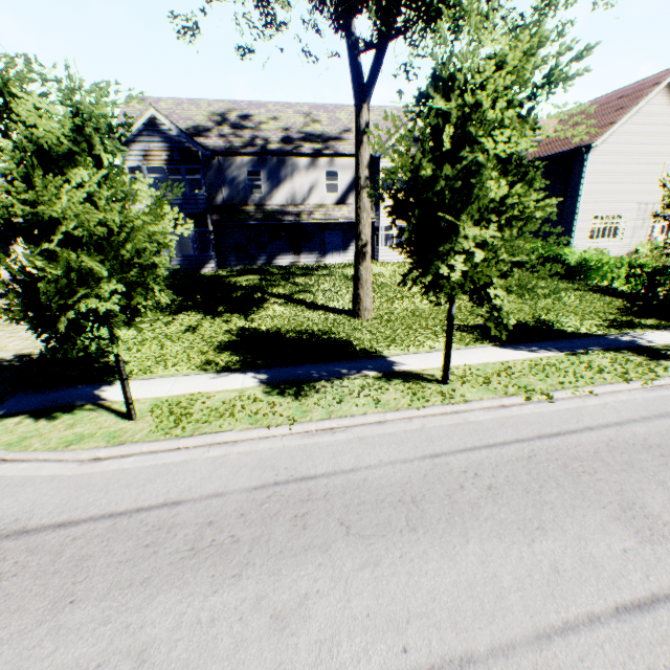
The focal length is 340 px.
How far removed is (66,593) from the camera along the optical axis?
12.2 ft

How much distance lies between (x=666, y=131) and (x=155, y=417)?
33.0 m

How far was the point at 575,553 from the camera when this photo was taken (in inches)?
157

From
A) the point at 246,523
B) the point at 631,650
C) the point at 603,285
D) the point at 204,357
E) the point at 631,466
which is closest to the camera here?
the point at 631,650

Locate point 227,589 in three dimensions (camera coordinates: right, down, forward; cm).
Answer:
(-118, 281, 369)

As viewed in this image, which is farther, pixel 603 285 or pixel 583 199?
pixel 583 199

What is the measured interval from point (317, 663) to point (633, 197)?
31007 mm

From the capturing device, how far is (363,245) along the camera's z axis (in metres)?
12.5

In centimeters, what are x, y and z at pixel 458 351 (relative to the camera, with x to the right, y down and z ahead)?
(380, 50, 1034)

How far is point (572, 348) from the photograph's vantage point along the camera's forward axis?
10.4 metres

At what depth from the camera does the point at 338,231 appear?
2320cm

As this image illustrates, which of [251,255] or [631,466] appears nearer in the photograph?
[631,466]

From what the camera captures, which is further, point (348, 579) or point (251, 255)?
point (251, 255)

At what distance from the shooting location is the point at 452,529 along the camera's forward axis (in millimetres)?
4363

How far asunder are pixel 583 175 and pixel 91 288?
90.3 feet

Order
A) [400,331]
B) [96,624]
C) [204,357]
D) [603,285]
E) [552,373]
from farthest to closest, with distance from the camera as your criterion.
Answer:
1. [603,285]
2. [400,331]
3. [204,357]
4. [552,373]
5. [96,624]

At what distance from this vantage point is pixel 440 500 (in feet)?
15.8

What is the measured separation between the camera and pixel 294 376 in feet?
29.1

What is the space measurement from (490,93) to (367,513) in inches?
277

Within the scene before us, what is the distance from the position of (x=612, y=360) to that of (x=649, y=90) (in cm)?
2261

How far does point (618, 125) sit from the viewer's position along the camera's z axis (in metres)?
20.7

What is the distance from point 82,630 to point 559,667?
453cm

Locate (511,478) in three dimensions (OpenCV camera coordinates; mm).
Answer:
(2742, 2237, 5207)
